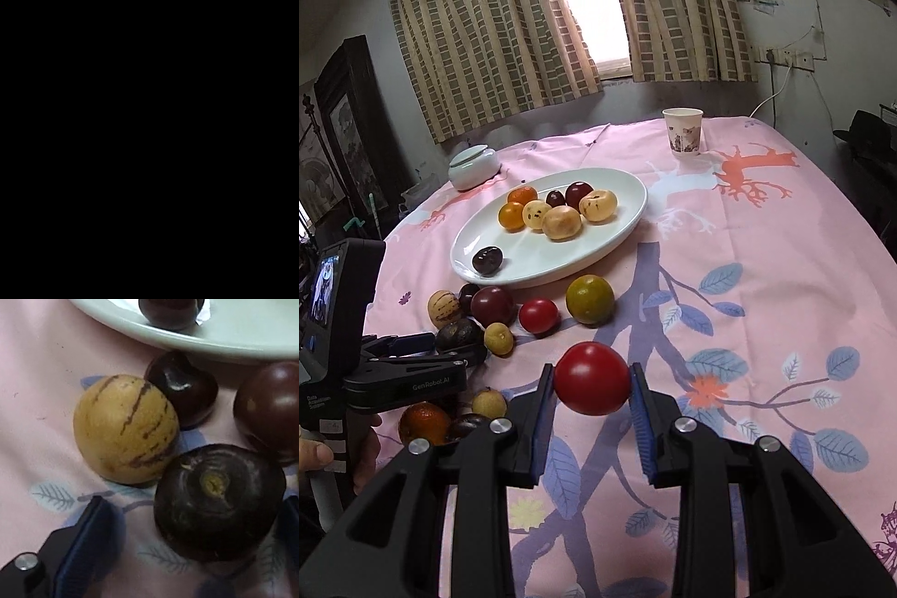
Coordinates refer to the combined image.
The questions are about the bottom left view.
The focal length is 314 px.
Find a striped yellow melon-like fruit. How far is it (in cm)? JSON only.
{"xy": [126, 429], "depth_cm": 10.2}
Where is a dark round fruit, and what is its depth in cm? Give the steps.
Location: (218, 501)
Edges: (159, 482), (274, 522)
Apparent span = √((274 − 159)² + (522 − 482)²) = 122 px
Real span ≈ 4.3 cm
Distance = focal length × real span / apparent span = 314 × 4.3 / 122 = 11.1 cm
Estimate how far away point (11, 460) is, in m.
0.131
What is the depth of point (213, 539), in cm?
9.7
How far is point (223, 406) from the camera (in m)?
0.146
